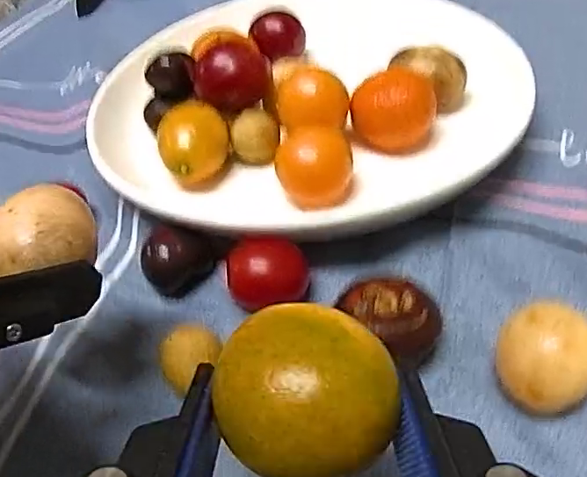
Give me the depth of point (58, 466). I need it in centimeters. 18.1 centimeters.
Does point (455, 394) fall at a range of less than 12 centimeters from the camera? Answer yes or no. No.
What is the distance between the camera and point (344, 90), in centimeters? 26.3 centimeters.
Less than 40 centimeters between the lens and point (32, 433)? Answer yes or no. Yes.
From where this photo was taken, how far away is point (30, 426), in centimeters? 19.4 centimeters.
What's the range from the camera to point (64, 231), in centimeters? 15.7 centimeters.
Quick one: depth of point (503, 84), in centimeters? 28.1 centimeters.
